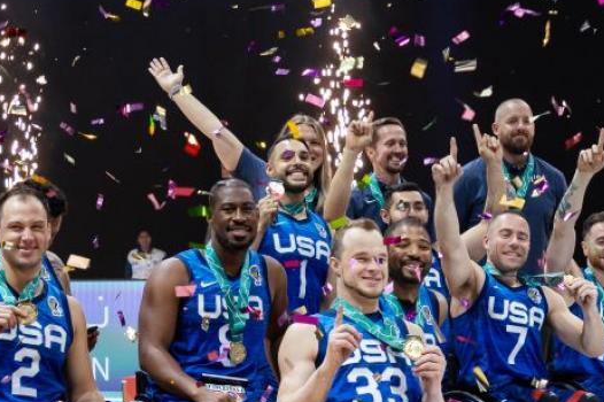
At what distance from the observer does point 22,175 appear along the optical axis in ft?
46.5

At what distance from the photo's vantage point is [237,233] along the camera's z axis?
476 cm

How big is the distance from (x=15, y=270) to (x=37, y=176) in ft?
33.8

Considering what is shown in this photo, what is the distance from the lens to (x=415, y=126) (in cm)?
1289

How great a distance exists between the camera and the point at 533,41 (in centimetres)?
1241

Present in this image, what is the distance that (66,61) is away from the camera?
14.4m

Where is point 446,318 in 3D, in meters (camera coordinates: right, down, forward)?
(0.54, 0.44, 5.33)

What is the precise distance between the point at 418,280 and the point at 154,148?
992 centimetres

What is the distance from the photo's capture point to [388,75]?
43.4ft

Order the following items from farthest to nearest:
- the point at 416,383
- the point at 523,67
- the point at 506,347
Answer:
the point at 523,67 > the point at 506,347 > the point at 416,383

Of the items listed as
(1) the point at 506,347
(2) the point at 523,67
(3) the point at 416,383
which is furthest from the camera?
(2) the point at 523,67

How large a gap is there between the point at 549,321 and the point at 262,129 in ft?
28.9

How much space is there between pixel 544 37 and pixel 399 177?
6603 millimetres

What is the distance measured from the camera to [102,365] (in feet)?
31.0

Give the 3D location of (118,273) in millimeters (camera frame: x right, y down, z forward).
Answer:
(-1861, 745, 14498)

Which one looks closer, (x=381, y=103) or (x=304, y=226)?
(x=304, y=226)

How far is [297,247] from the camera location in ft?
17.4

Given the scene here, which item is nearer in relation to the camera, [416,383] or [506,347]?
[416,383]

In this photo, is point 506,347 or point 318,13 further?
point 318,13

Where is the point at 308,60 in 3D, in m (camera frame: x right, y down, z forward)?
(0.07, -1.36, 13.92)

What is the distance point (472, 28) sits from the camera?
12.5m

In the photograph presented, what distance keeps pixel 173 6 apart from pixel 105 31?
756mm

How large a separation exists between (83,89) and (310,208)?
9.21 metres
